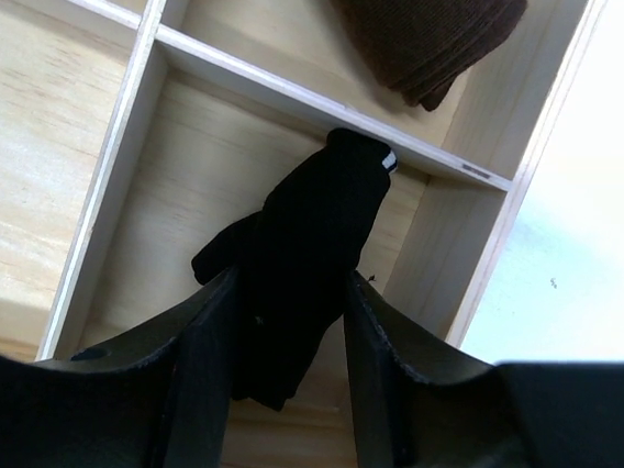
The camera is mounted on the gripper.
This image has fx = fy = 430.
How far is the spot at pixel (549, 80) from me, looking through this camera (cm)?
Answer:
The depth is 12.4 centimeters.
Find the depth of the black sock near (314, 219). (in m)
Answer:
Around 0.131 meters.
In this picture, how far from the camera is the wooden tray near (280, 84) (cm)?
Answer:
Around 11.5 centimeters.
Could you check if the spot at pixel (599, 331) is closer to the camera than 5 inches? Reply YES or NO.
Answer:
NO
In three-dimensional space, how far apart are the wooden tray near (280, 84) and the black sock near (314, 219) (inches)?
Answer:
roughly 1.6 inches
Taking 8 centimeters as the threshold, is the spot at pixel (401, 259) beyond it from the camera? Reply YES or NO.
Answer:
YES
